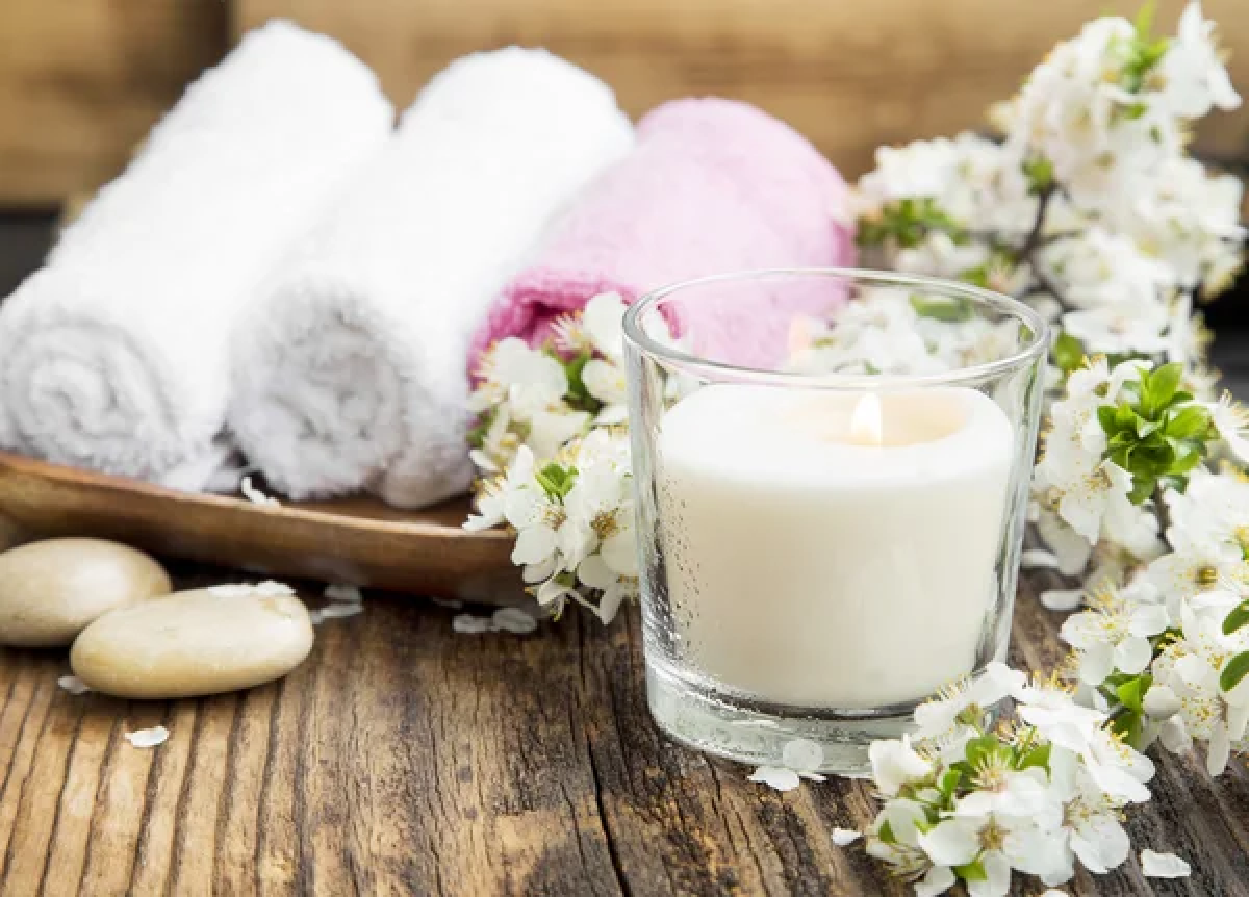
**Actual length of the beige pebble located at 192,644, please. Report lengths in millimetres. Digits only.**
50

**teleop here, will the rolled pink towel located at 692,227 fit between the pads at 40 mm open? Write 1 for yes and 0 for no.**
0

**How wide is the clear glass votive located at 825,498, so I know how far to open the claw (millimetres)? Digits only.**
75

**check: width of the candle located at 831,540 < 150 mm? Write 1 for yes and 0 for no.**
1

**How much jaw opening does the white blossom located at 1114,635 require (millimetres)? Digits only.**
18

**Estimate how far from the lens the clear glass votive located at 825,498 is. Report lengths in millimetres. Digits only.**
463

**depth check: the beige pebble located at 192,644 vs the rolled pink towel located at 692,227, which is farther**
rolled pink towel

